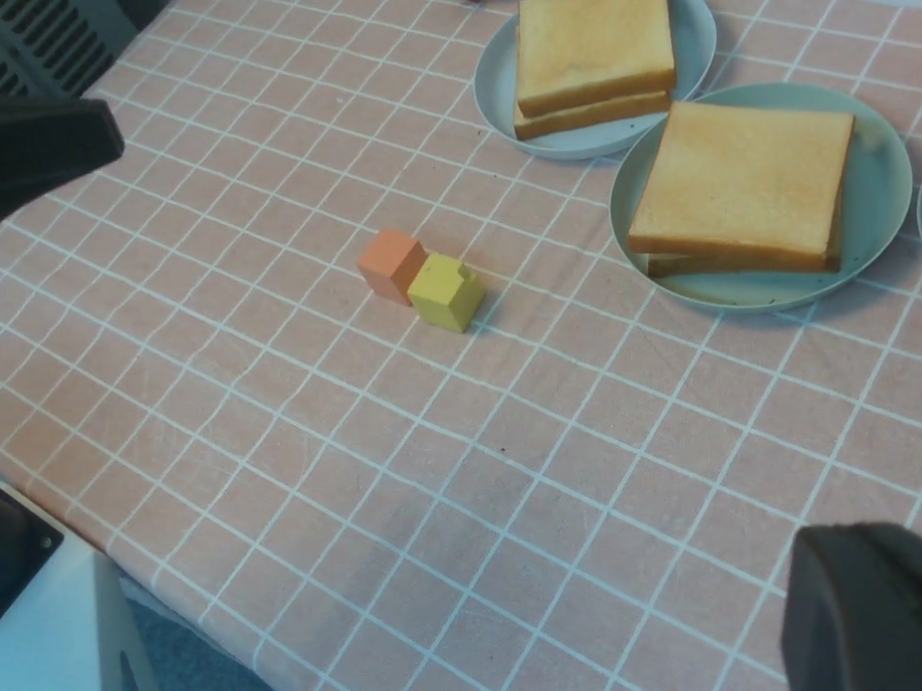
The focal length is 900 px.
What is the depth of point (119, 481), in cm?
63.5
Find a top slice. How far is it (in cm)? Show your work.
Pixel: (594, 43)
Edge pixels: (518, 58), (673, 58)
Apparent size = 673 - 518 = 155 px
True size: about 11.1 cm
Distance = focal length * true size / apparent size = 900 * 11.1 / 155 = 64.5 cm
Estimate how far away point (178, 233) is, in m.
0.756
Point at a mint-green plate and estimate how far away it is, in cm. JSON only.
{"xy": [877, 172], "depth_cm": 58.9}
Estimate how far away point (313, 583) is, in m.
0.552
